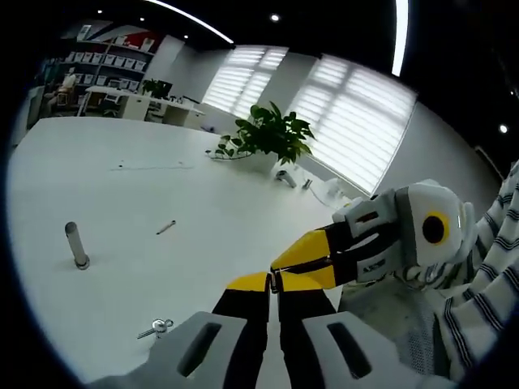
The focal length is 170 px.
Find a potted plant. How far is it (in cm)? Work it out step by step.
Location: (268, 139)
Opposite edges: (238, 128), (310, 149)
Size in pixels = √((310 − 238)² + (149 − 128)²) = 75 px
Real size ≈ 35.9 cm
Distance from the camera = focal length × real size / size in pixels = 170 × 35.9 / 75 = 81.4 cm
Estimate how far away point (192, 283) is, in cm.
20.4
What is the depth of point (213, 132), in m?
3.287
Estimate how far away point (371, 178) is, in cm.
206.5
